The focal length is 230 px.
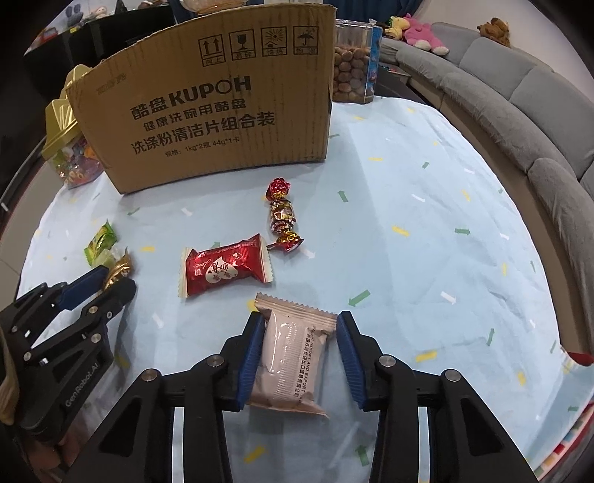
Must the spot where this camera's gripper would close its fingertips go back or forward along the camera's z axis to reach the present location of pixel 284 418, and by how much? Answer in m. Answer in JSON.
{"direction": "back", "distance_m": 0.025}

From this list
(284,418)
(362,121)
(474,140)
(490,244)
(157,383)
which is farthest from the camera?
(474,140)

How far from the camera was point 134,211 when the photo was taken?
0.185m

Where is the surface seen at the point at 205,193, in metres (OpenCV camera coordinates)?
(-0.087, -0.058, 0.192)

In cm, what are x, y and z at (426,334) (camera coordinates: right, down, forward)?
(8.1, 5.1, 12.6)

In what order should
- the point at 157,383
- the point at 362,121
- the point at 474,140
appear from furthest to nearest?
the point at 474,140 > the point at 362,121 > the point at 157,383

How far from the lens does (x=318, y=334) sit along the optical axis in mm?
109

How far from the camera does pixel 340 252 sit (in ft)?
0.522

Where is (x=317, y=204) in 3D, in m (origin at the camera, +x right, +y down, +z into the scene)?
(0.014, -0.041, 0.182)

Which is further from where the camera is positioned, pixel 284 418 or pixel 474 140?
pixel 474 140

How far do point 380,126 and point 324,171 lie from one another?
13.3cm

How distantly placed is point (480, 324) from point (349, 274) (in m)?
0.111

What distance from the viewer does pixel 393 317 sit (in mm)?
134

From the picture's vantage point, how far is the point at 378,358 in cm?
7.2

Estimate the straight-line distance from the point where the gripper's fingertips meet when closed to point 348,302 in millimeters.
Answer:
32

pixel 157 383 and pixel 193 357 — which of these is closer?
pixel 157 383

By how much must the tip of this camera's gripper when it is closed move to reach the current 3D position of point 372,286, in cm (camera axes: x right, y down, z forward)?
(4.6, -1.6, 1.6)

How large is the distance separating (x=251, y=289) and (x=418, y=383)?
4.45 inches

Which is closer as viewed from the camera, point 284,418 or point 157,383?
point 157,383

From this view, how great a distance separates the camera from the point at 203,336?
0.424 ft

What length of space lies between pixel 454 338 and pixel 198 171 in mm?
257

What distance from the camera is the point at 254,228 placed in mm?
171

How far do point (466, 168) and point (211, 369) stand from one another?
31.6 centimetres

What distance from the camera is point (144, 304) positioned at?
0.454ft

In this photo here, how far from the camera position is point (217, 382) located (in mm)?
63

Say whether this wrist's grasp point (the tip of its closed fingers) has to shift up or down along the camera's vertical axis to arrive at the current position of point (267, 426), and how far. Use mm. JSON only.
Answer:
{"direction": "down", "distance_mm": 60}

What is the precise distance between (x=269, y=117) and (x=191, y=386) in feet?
0.601
